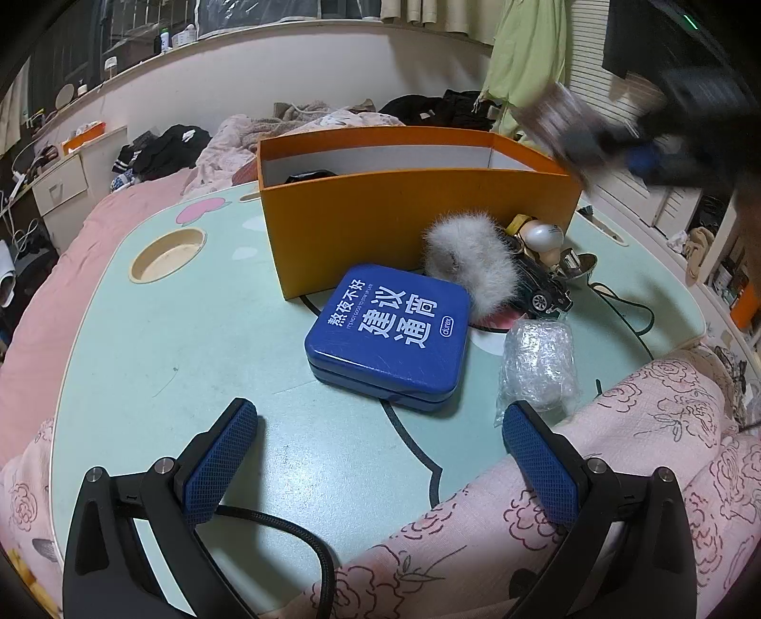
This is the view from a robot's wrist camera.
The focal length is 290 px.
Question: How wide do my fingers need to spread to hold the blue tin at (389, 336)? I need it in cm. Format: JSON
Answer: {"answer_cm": 6.3}

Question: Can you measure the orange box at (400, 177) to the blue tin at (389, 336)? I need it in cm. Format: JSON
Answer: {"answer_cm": 7.6}

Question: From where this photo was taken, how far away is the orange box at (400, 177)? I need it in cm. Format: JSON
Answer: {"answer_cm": 13.0}

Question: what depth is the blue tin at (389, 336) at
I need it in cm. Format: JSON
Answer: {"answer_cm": 12.2}

